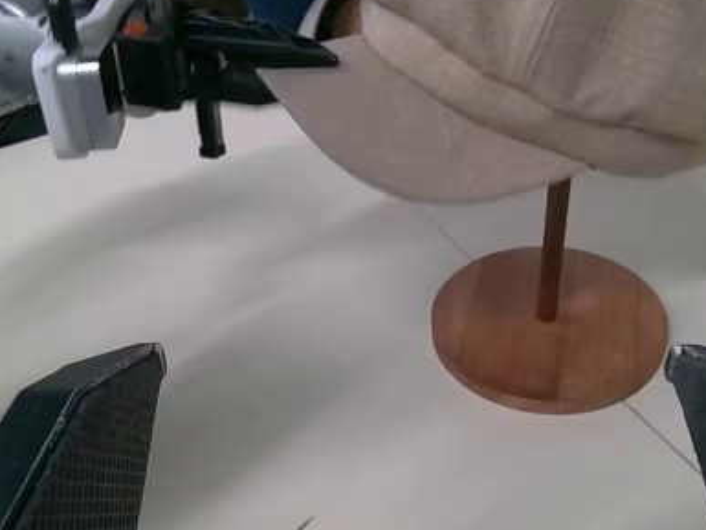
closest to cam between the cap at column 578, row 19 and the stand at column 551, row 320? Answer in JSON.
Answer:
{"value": "cap"}
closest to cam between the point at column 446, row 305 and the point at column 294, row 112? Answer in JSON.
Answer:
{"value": "point at column 294, row 112"}
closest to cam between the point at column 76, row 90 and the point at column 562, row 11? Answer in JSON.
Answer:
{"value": "point at column 562, row 11"}
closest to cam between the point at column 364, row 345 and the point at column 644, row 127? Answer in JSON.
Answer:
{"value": "point at column 644, row 127"}
